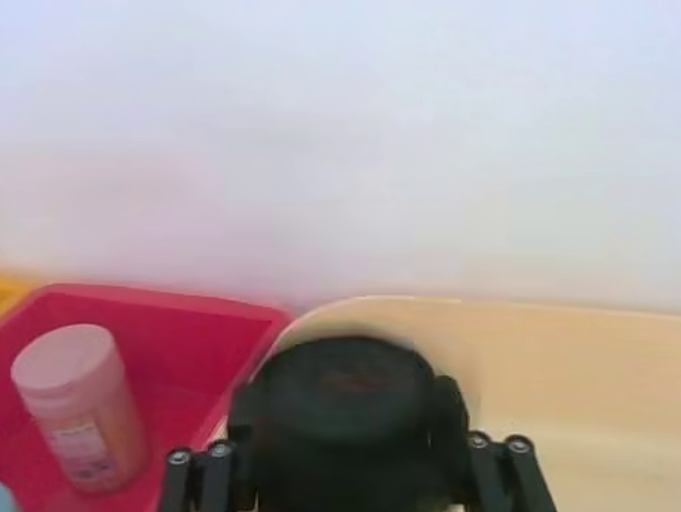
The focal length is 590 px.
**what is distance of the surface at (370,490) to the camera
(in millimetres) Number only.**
125

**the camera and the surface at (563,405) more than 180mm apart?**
Yes.

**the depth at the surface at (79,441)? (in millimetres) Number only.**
285

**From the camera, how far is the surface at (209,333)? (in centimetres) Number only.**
34.0

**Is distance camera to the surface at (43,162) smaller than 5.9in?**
No.

